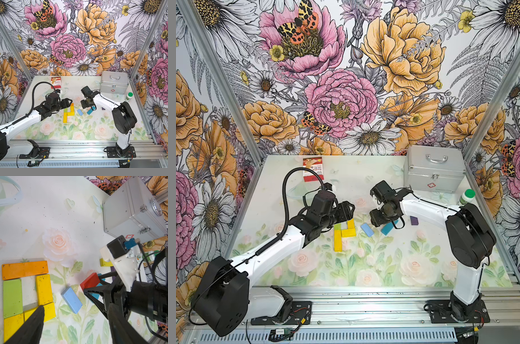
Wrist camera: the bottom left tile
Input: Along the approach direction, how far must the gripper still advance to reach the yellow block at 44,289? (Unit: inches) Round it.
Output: 4 inches.
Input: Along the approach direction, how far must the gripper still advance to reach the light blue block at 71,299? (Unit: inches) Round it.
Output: 4 inches.
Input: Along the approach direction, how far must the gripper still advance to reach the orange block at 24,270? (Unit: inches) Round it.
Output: 4 inches.
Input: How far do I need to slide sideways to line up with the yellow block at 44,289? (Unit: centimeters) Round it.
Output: Left by 7 centimeters.
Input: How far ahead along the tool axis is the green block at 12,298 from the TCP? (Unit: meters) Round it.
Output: 0.06 meters.
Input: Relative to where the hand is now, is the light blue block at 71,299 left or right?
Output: Left.
